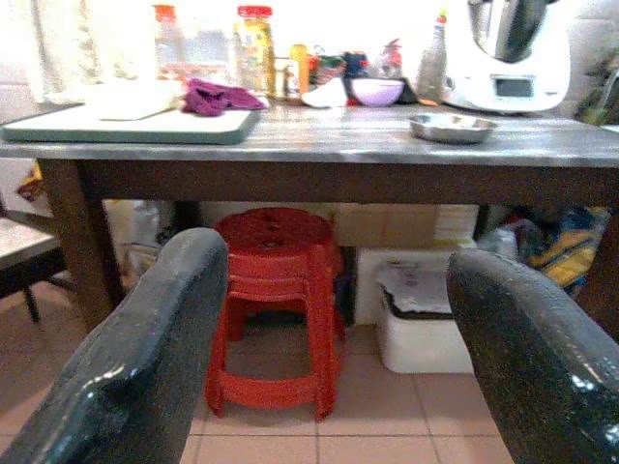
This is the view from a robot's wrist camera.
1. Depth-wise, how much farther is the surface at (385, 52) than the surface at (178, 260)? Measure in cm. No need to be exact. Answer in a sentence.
The surface at (385, 52) is more remote from the camera than the surface at (178, 260) by 106 centimetres.
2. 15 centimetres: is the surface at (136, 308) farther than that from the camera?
nope
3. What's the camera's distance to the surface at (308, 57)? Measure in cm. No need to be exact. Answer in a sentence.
Along the camera's viewing axis, the surface at (308, 57) is 101 centimetres out.
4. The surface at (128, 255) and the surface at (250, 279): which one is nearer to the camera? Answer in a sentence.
Between the surface at (128, 255) and the surface at (250, 279), the lens is nearest to the surface at (250, 279).
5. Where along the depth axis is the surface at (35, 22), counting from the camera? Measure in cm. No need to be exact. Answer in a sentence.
As far as I can tell, the surface at (35, 22) is 107 centimetres from the camera.
